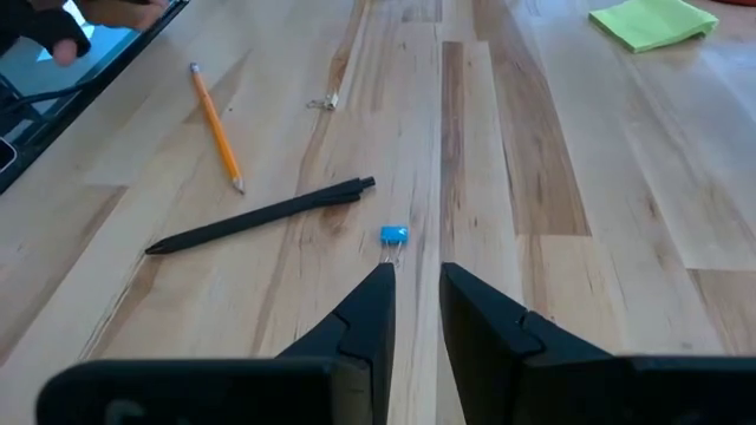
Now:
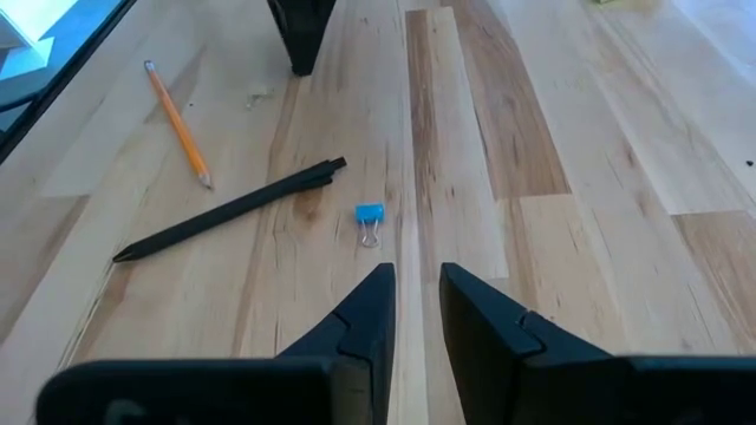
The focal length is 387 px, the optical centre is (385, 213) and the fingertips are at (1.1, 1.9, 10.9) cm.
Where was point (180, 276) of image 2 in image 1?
[206, 274]
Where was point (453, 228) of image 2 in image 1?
[473, 257]
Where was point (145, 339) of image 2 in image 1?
[169, 331]
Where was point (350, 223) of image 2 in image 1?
[374, 242]
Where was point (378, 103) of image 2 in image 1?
[410, 128]
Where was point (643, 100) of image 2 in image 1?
[668, 154]
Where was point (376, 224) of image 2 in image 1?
[399, 245]
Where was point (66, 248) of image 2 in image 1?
[102, 235]
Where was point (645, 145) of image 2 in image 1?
[667, 198]
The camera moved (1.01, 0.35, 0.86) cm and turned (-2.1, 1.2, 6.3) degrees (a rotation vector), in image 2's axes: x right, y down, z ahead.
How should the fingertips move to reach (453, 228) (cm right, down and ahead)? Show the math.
In image 1: (473, 257)
Lens distortion: small
With the camera's turn undone = (473, 257) rotated by (2.1, -1.2, -6.3) degrees = (468, 233)
Shift in x = 468 - 453 = 15 px
Pixels from centre = 468 - 385 = 83 px
Depth = (focal length * move right - pixels from centre * move ahead) / shift = (387 * 1.01 - 83 * 0.86) / 15 = (390.87 - 71.38) / 15 = 319.49 / 15 = 21.3 cm
Right of the camera = (x - centre x) * depth / focal length = (453 - 385) * 21.3 / 387 = 3.7 cm
Down from the camera = (y - centre y) * depth / focal length = (228 - 213) * 21.3 / 387 = 0.8 cm
Offset = (right, down, depth) - fingertips = (3.7, 0.8, 21.3) - (1.1, 1.9, 10.9) = (2.6, -1.1, 10.4) cm
Between the fingers? no
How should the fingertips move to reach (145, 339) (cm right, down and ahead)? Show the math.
In image 1: (169, 331)
Lens distortion: small
With the camera's turn undone = (169, 331) rotated by (2.1, -1.2, -6.3) degrees = (174, 340)
Shift in x = 174 - 145 = 29 px
Pixels from centre = 174 - 385 = -211 px
Depth = (focal length * move right - pixels from centre * move ahead) / shift = (387 * 1.01 - (-211) * 0.86) / 29 = (390.87 - (-181.46)) / 29 = 572.33 / 29 = 19.7 cm
Right of the camera = (x - centre x) * depth / focal length = (145 - 385) * 19.7 / 387 = -12.2 cm
Down from the camera = (y - centre y) * depth / focal length = (339 - 213) * 19.7 / 387 = 6.4 cm
Offset = (right, down, depth) - fingertips = (-12.2, 6.4, 19.7) - (1.1, 1.9, 10.9) = (-13.3, 4.5, 8.8) cm
Between the fingers? no
